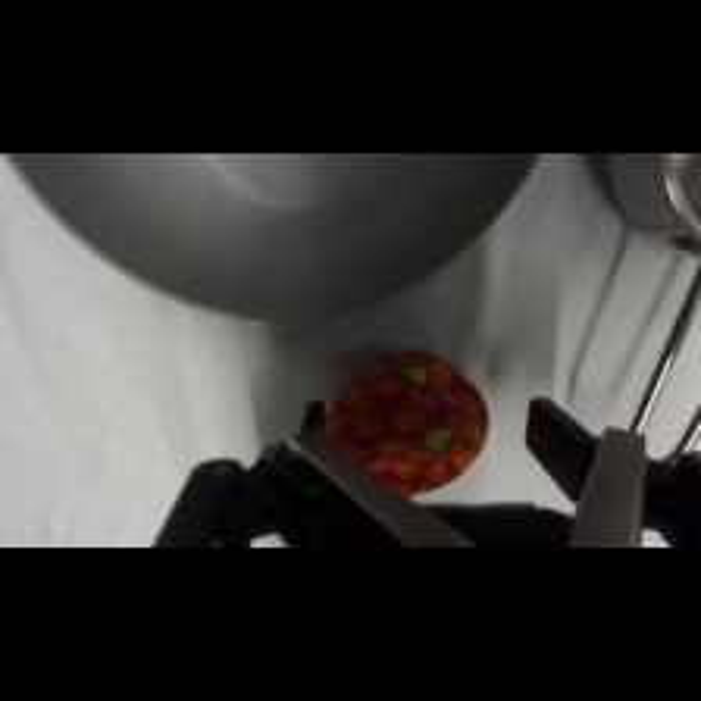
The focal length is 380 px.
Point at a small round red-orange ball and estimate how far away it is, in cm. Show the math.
Position in the image: (408, 424)
Edges: (358, 377), (468, 465)
Span in the image = sqrt((468 - 358)^2 + (465 - 377)^2) = 141 px
Actual span ≈ 6.2 cm
Distance from the camera = focal length * actual span / span in the image = 380 * 6.2 / 141 = 16.7 cm
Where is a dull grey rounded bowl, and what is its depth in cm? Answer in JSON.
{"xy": [283, 226], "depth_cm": 16.5}
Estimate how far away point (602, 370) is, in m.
0.20
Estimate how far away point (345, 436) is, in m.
0.16
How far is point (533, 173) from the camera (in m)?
0.17
